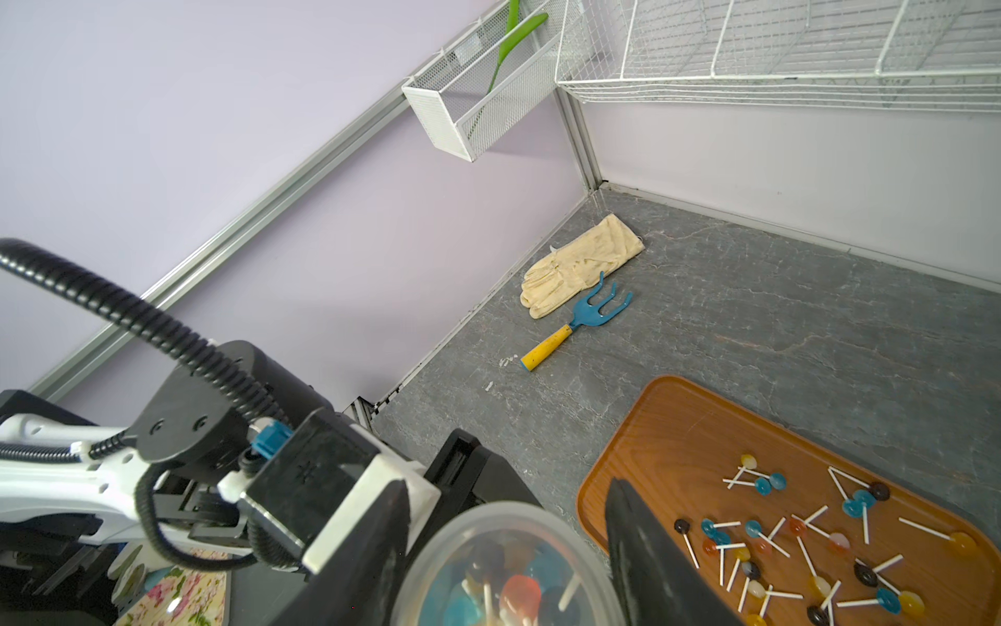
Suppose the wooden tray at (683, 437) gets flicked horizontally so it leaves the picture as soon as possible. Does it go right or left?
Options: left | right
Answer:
right
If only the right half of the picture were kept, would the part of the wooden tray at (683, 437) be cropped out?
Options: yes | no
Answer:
no
